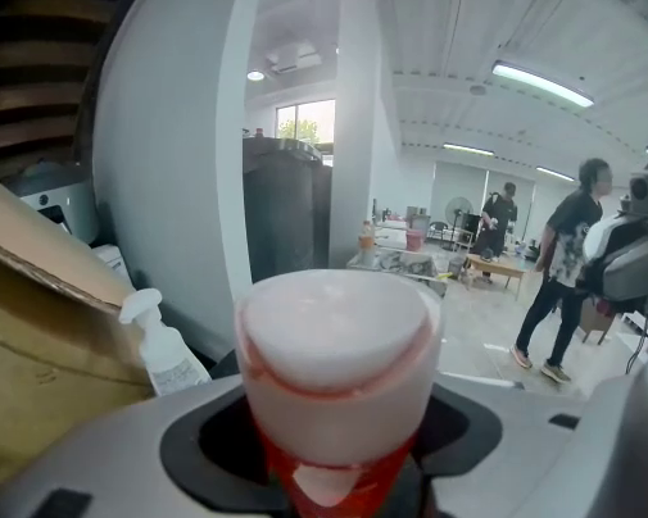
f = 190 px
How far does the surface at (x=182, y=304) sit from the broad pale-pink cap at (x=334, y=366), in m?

around 0.95 meters

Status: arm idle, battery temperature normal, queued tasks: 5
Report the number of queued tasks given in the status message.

5 tasks

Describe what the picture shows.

A red container with a wide, pale, translucent top is close to the camera in a bright white room, with people and tables in the background.

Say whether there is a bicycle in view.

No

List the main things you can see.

capped container, white spray bottle, two people, tables, ceiling lights

